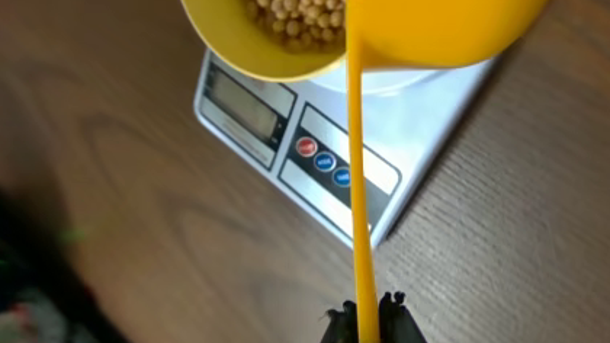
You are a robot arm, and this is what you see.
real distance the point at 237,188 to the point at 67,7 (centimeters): 21.4
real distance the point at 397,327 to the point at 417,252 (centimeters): 18.9
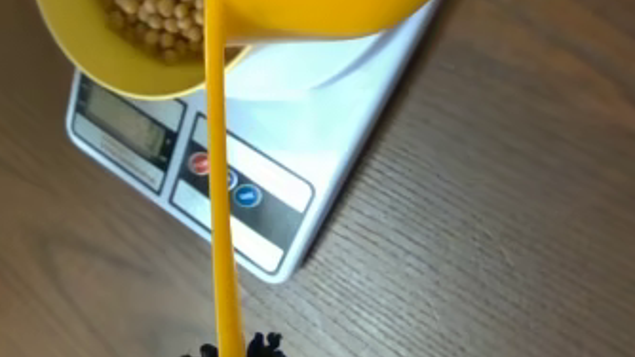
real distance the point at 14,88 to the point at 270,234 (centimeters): 19.7
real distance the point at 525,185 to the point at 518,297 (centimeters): 4.7
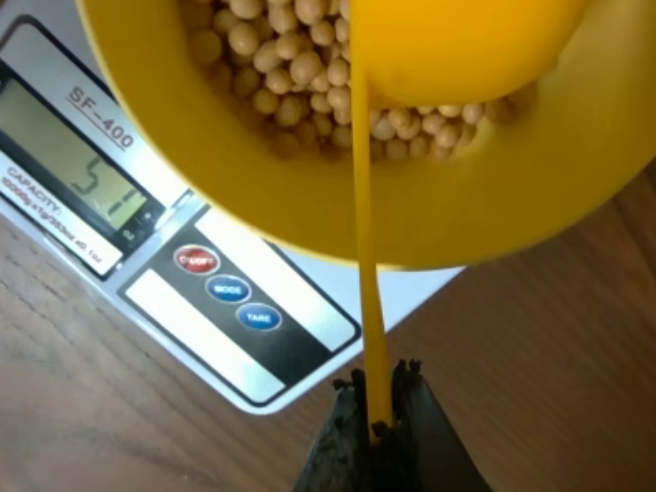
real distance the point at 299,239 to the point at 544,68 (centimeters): 6.8
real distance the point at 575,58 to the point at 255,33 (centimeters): 7.3
